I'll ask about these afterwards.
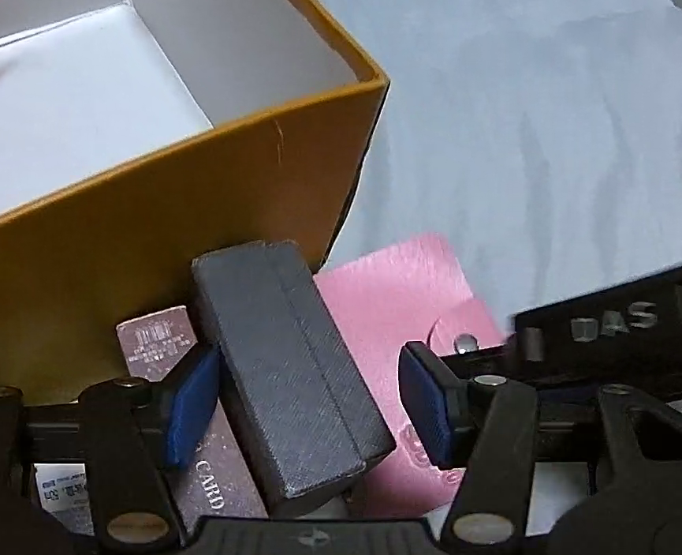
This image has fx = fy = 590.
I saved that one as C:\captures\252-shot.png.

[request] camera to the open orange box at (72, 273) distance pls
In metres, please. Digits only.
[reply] 0.142
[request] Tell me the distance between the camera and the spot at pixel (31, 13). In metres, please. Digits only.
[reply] 0.279
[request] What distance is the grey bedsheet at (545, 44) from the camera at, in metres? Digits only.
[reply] 0.405
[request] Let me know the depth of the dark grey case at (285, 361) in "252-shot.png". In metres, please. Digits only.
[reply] 0.153
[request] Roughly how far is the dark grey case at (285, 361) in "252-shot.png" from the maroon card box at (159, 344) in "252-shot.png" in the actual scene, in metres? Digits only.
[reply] 0.046
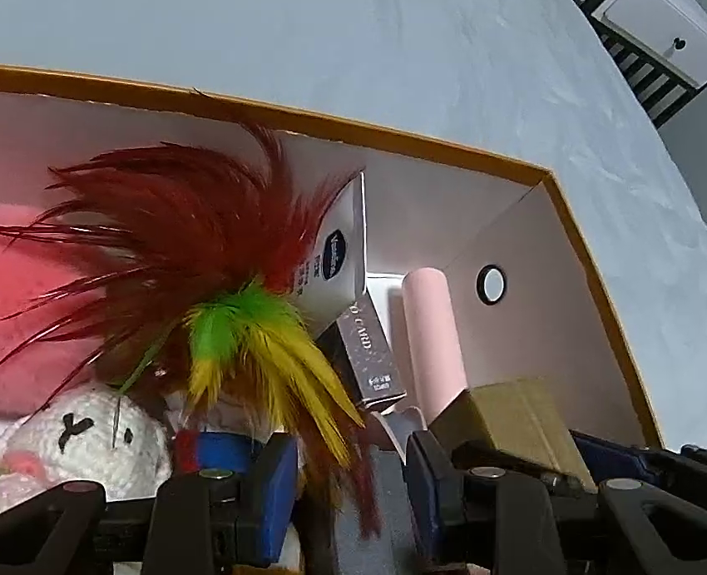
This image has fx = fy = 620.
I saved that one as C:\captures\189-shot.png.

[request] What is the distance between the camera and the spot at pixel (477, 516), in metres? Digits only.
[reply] 0.102
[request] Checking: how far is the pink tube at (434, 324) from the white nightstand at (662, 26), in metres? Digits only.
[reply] 1.176
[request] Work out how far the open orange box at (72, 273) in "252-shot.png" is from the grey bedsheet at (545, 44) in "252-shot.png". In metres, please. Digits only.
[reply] 0.388
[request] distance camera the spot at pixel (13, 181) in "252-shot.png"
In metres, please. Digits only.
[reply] 0.246
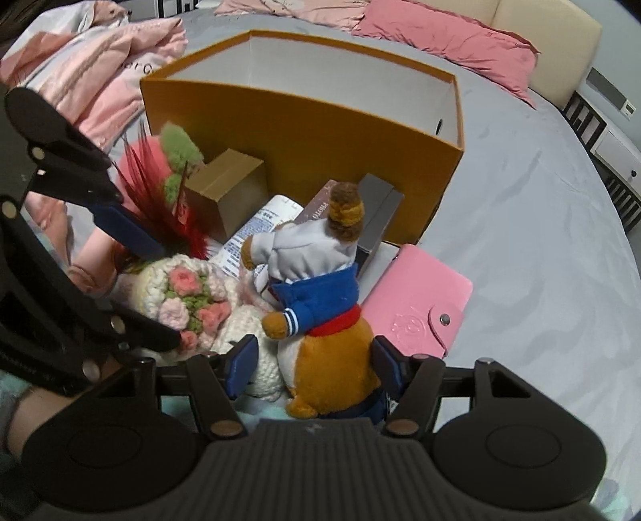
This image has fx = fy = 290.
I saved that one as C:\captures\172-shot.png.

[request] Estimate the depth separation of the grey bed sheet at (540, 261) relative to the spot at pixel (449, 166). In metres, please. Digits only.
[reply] 0.106
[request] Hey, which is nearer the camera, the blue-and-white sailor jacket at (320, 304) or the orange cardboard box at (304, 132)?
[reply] blue-and-white sailor jacket
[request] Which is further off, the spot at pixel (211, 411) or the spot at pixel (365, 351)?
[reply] spot at pixel (365, 351)
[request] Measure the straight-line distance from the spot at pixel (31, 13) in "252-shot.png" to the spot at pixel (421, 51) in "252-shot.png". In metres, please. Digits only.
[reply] 0.244
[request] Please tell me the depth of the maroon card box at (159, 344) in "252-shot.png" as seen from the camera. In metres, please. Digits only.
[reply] 0.174
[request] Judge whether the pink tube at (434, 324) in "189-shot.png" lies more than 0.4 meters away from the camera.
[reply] no
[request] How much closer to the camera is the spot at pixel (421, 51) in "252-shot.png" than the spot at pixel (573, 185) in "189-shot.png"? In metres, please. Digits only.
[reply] 0.242
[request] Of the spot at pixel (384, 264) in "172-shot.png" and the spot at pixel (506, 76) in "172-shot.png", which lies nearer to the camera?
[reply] spot at pixel (384, 264) in "172-shot.png"
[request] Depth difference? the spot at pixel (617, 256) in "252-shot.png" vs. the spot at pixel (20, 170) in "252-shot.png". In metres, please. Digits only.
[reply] 0.059
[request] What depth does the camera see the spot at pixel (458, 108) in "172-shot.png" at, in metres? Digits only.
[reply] 0.234
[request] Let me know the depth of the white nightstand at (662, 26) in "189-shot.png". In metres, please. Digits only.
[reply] 1.126
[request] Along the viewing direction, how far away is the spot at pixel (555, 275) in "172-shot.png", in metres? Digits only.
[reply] 0.291
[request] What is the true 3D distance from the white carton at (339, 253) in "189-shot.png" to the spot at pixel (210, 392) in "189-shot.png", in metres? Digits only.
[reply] 0.079
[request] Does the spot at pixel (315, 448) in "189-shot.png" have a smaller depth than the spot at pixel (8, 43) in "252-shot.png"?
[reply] yes
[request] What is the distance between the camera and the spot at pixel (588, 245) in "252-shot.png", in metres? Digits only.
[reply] 0.307
